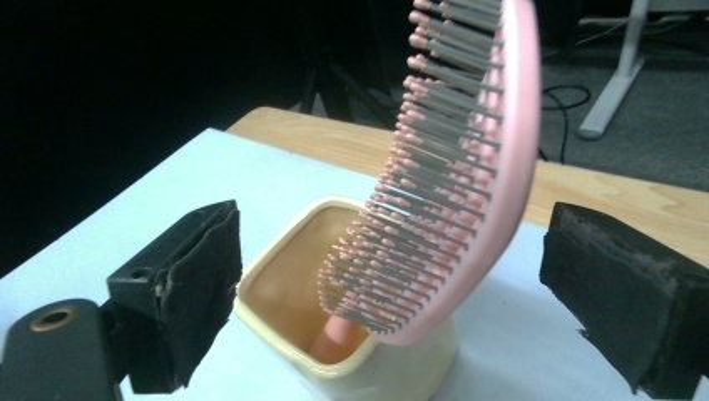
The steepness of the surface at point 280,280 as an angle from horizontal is 86°.
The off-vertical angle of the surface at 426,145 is 28°.
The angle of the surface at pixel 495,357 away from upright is 90°.
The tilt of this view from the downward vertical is 48°.
